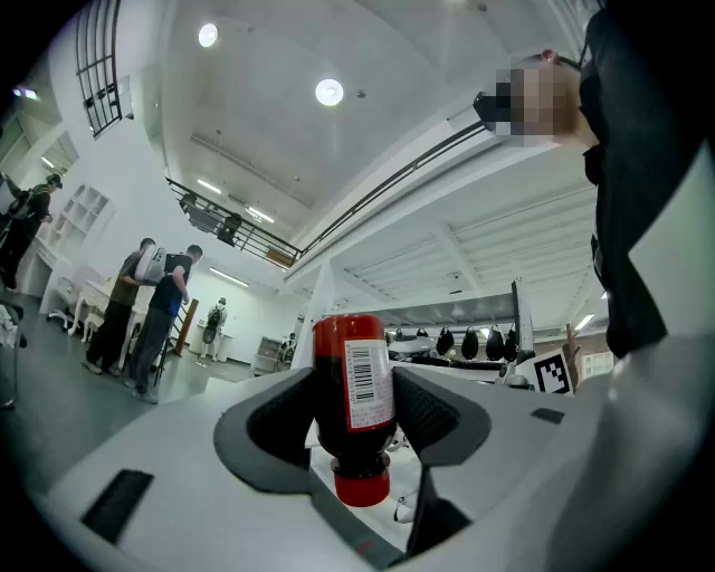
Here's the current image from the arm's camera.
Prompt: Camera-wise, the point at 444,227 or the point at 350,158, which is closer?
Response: The point at 444,227

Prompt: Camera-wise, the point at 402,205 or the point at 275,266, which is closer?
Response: The point at 402,205

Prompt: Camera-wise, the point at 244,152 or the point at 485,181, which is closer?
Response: The point at 485,181

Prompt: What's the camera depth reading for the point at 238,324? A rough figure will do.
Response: 4.4 m

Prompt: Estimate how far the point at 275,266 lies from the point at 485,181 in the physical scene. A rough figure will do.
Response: 4.4 m

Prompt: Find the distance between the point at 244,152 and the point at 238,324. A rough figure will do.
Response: 5.3 m

